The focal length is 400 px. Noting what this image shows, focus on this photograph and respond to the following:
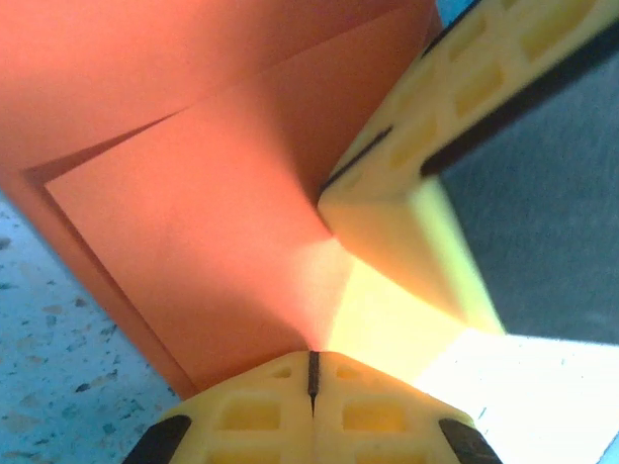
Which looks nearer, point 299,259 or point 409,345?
point 299,259

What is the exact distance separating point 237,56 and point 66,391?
0.226ft

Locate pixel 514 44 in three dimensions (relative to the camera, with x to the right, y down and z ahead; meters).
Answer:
(0.027, -0.025, 0.051)

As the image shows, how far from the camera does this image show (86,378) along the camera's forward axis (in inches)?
2.81

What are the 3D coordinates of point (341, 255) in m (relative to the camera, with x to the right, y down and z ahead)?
(0.007, 0.005, 0.093)

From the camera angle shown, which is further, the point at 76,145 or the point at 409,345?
the point at 409,345

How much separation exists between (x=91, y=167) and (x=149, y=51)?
0.072 feet

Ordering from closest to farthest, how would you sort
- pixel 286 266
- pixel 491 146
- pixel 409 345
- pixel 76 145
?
pixel 491 146 < pixel 76 145 < pixel 286 266 < pixel 409 345

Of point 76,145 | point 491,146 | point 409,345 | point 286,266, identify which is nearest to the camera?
point 491,146

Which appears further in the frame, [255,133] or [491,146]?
[255,133]

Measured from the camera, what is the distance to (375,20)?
8.7cm

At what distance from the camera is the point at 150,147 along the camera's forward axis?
0.068 metres

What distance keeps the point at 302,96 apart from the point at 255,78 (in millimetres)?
11

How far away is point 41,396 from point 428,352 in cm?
9.5

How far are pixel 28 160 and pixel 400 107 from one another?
0.212ft

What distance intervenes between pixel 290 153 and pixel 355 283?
0.118ft

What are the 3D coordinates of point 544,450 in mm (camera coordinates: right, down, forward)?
(99, 92, 164)

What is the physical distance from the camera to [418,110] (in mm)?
66

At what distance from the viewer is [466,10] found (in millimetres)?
76

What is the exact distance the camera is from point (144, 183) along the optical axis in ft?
0.226

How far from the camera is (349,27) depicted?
8.4cm

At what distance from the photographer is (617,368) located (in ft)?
0.608

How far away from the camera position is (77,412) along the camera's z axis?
7.2 centimetres
